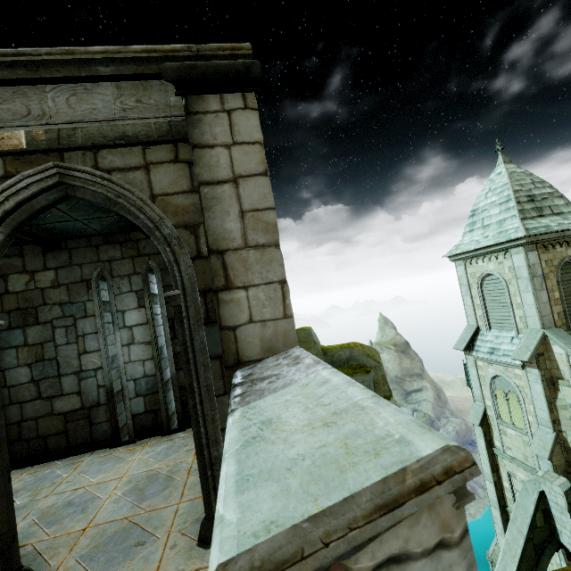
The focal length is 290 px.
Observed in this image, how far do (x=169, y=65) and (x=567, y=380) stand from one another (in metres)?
19.7

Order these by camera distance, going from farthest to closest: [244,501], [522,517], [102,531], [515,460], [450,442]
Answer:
[515,460] → [522,517] → [102,531] → [244,501] → [450,442]

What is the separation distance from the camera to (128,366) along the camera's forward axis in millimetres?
5840

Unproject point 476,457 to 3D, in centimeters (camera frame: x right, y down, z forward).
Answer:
(3902, 3502, 5822)

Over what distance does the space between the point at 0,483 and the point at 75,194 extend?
2.84 metres

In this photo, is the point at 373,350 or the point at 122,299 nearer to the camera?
the point at 122,299

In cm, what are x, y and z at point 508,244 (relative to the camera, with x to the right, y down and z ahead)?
(1207, -224, 1542)

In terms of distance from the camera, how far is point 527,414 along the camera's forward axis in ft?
50.7

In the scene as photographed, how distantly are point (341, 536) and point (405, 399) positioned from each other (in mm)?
79370

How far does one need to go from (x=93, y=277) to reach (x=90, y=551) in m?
4.54

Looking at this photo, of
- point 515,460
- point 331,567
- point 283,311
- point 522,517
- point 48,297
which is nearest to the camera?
point 331,567

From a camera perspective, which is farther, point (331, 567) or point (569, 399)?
point (569, 399)

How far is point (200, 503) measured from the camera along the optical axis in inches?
136

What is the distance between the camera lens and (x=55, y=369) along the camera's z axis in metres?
5.64

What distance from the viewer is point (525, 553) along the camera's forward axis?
13.5 m

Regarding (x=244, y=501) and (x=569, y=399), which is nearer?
(x=244, y=501)

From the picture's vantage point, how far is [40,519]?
12.2ft

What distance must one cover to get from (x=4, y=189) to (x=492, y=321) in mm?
21679

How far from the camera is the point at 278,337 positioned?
8.95 ft

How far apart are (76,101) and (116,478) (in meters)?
5.17

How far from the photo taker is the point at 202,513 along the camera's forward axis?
328cm

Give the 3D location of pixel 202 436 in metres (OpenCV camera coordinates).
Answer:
(-0.83, 1.51, 2.86)

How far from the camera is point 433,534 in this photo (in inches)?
27.4
